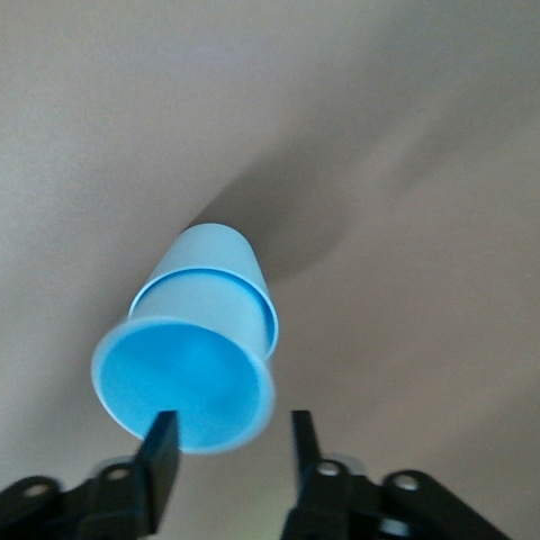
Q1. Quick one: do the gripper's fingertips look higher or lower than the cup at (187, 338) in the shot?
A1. In the shot, the gripper's fingertips appear lower than the cup at (187, 338).

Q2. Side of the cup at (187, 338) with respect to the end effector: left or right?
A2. Should be left.

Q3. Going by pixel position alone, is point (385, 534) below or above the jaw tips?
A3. Point (385, 534) appears below the jaw tips in the image.

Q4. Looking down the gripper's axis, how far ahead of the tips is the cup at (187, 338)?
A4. I'd say 5.0 centimeters.

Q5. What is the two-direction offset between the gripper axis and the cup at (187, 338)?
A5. Go 2.6 centimeters to the left and 2.2 centimeters up.

